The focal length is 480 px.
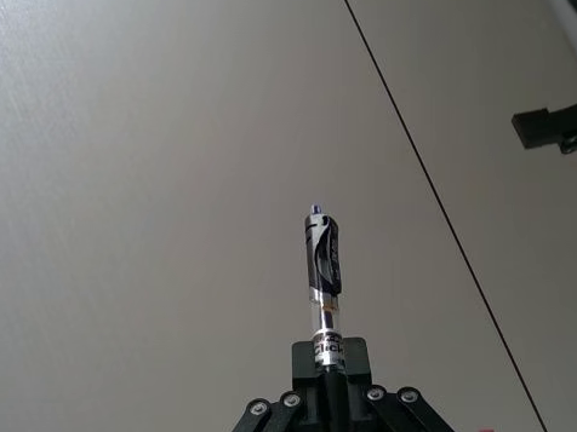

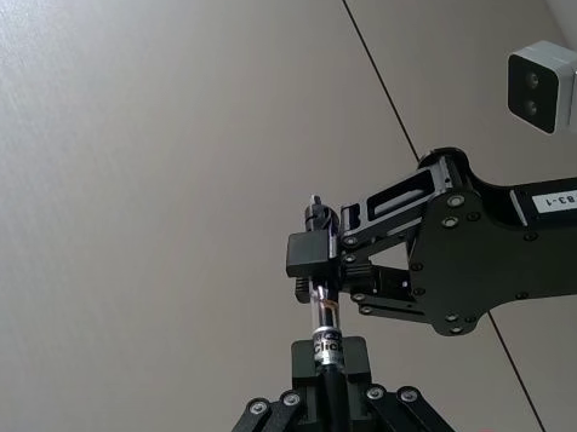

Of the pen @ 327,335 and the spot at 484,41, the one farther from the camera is the spot at 484,41.
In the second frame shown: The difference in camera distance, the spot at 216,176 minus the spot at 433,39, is -17 cm.
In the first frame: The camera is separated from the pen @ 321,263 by 18 cm.
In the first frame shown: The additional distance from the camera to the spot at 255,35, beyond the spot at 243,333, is 8 cm.
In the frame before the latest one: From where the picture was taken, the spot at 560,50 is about 72 cm away.
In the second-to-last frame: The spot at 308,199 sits 47 cm from the camera.
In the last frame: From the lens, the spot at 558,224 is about 17 cm away.
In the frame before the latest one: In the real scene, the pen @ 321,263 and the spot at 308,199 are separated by 29 cm, point to point.
